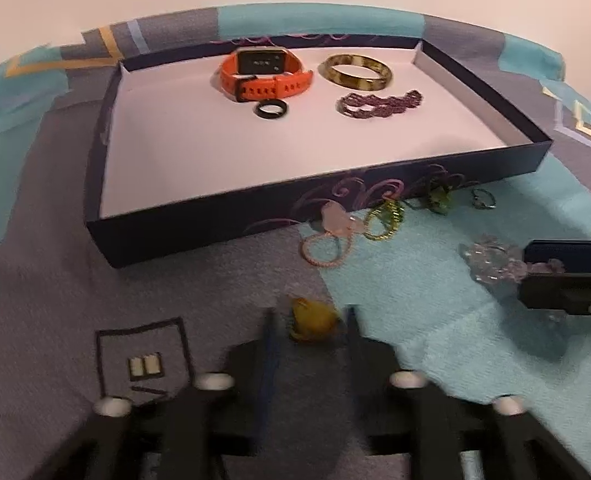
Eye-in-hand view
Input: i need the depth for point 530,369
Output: Roughly 121 millimetres.
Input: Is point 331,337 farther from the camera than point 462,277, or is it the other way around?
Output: Farther: point 462,277
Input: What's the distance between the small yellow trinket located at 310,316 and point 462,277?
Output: Just about 81 millimetres.
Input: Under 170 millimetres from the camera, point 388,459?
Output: yep
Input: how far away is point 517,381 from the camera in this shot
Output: 117 millimetres or so.
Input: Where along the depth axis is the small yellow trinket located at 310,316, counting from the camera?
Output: Around 127 millimetres.
